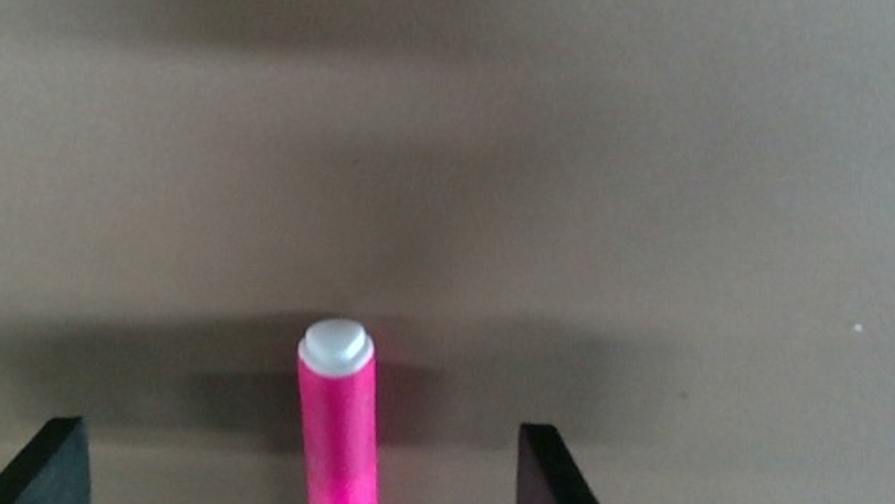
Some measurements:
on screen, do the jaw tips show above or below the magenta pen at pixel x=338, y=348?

The jaw tips appear below the magenta pen at pixel x=338, y=348 in the 2D image.

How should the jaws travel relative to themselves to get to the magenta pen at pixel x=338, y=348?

I'd say 0.7 cm right, 2.6 cm up and 1.3 cm back.

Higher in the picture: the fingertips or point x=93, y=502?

The fingertips are higher in the picture.

